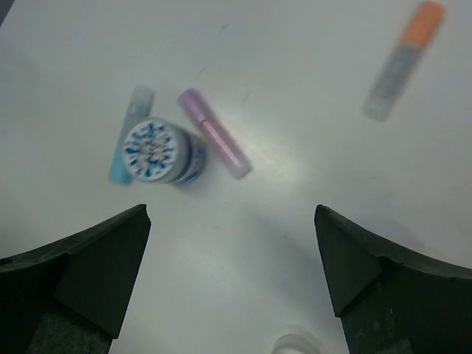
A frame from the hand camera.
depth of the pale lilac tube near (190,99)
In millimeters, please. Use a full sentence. The pale lilac tube near (190,99) appears at a camera distance of 329 mm.
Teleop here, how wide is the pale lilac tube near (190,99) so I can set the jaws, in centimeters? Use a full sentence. The span of the pale lilac tube near (190,99) from edge to edge is 2.3 cm.
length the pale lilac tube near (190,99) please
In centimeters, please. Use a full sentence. The estimated length of the pale lilac tube near (190,99) is 11.7 cm.
